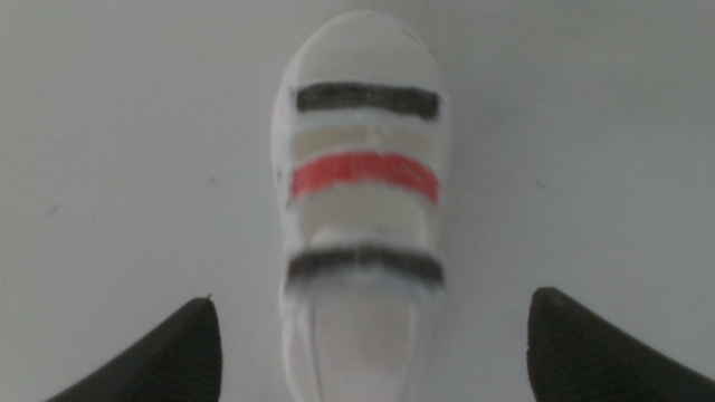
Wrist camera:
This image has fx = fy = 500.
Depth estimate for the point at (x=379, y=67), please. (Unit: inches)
6.0
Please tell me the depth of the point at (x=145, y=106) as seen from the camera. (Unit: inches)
6.6
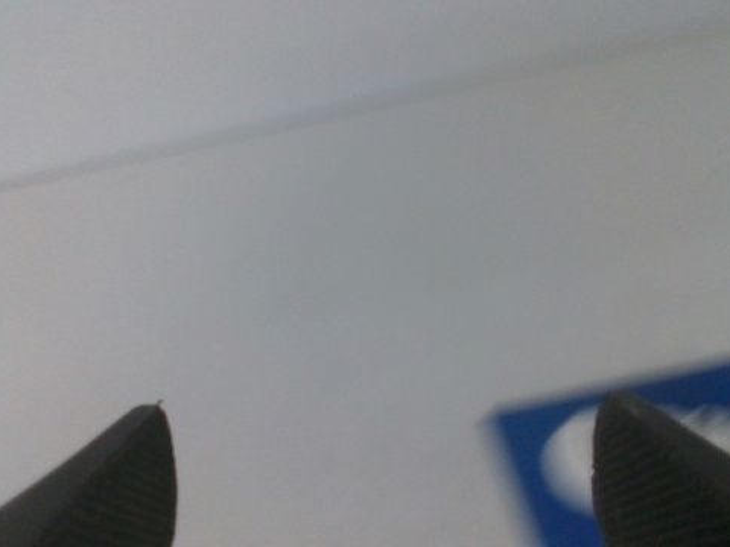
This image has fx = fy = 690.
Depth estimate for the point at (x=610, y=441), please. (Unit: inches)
4.4
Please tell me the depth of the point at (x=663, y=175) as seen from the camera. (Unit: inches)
19.2
